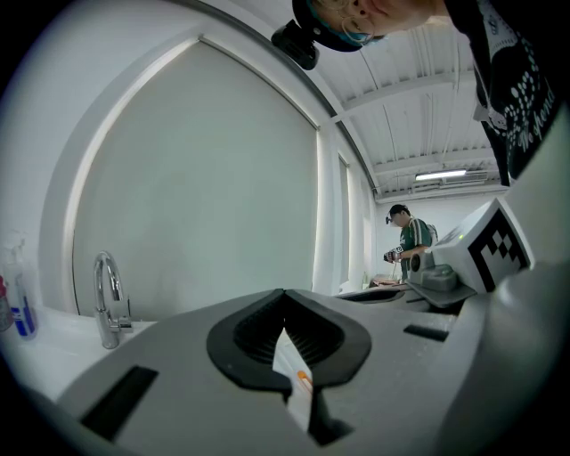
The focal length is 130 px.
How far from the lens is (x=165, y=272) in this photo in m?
0.42

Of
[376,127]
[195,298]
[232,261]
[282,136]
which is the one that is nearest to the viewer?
[195,298]

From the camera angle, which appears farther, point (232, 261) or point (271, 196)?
point (271, 196)

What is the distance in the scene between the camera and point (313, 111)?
131.2cm

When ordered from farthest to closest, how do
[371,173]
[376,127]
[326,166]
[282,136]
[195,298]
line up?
[371,173] → [376,127] → [326,166] → [282,136] → [195,298]

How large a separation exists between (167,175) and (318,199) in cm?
122.5

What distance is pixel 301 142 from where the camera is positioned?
1.28 m

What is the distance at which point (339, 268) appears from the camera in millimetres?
1252

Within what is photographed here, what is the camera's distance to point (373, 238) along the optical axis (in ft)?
8.57

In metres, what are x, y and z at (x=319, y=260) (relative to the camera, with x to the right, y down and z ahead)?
(0.320, 0.318, 1.208)

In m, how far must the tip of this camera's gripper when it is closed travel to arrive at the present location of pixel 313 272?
1.21

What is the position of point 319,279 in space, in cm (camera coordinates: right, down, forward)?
(32.0, 49.2, 118.1)

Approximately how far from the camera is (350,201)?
2079mm

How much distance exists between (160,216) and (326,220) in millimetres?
1206

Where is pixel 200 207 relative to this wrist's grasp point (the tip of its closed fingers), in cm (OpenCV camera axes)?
(-40.0, -14.4, 45.6)

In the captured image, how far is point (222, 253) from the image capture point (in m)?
0.63

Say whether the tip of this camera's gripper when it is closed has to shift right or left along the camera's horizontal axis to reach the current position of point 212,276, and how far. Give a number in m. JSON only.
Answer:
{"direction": "left", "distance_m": 0.356}

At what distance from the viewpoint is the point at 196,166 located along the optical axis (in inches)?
21.67

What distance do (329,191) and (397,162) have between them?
2593mm

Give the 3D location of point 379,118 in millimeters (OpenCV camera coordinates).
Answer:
(1526, -1746, 1538)

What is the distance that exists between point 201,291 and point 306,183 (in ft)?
3.95

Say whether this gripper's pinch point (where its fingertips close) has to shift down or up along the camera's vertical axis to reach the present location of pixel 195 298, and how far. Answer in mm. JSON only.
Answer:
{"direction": "down", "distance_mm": 277}

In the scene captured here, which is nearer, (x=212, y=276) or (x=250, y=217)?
(x=212, y=276)

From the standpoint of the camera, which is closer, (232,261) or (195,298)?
(195,298)

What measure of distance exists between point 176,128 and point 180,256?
2.005 feet

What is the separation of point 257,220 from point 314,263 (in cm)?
72.2

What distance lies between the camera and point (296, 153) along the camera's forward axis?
46.77 inches
